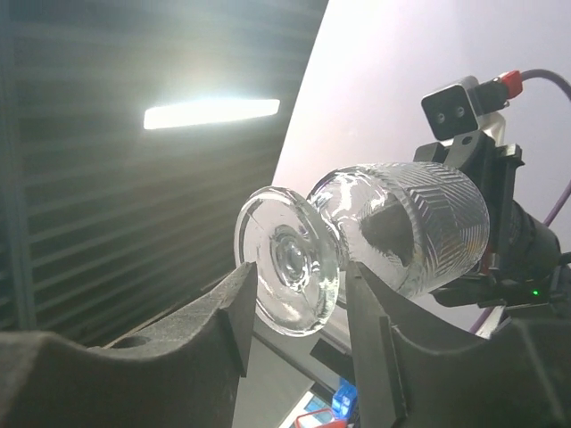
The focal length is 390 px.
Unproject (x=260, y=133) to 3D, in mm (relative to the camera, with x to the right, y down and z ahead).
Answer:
(-169, -570, 2758)

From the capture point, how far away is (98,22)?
158.0 cm

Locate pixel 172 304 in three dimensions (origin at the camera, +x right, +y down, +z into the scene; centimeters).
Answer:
(-79.2, 63.9, 276.6)

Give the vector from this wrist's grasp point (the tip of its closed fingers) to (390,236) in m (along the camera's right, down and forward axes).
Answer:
(0.035, -0.012, 0.002)

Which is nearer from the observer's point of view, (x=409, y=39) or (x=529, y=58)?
(x=529, y=58)

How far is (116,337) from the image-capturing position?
242.9cm

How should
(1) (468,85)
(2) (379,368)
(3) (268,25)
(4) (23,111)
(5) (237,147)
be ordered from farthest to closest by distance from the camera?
(5) (237,147) → (3) (268,25) → (4) (23,111) → (1) (468,85) → (2) (379,368)

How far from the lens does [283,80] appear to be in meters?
2.713

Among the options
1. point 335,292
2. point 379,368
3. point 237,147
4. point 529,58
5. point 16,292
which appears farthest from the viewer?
point 237,147

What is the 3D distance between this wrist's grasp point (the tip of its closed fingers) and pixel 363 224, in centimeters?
3.0

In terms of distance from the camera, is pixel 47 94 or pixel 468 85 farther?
pixel 47 94

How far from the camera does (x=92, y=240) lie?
1.963 meters

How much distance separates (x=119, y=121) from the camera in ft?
5.984

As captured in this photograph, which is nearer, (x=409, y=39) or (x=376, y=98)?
(x=409, y=39)

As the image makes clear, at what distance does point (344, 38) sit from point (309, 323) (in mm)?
728

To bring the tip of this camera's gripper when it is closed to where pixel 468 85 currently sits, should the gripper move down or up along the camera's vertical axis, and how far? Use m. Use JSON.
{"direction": "up", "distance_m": 0.120}

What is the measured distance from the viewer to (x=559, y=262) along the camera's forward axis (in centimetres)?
31.3

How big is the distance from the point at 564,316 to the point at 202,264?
2.710m

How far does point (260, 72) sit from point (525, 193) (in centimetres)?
211.2

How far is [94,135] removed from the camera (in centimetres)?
174.5

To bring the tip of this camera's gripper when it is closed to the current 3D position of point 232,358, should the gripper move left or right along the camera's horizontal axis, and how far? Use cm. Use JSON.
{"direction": "left", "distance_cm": 1.9}

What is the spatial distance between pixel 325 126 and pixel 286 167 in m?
0.140

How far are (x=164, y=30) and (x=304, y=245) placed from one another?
6.477 ft

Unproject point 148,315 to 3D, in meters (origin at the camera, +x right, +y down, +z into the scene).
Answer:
(-0.900, 0.669, 2.592)

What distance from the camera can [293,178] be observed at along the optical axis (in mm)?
908

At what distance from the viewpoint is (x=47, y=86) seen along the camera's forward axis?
152.2 centimetres

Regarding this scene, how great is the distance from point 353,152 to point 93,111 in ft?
4.437
